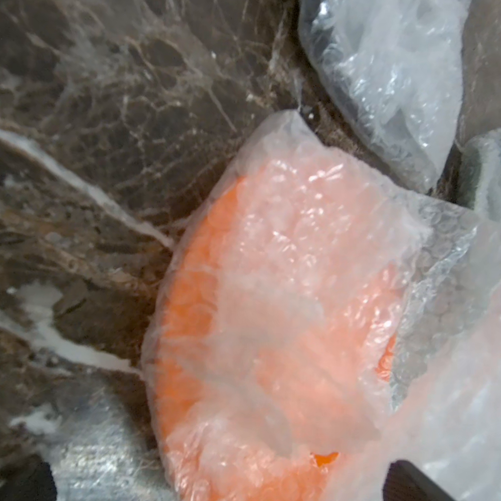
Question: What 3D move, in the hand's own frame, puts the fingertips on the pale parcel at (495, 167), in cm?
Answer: I'd say 22.0 centimetres to the right, 5.0 centimetres up and 21.2 centimetres forward.

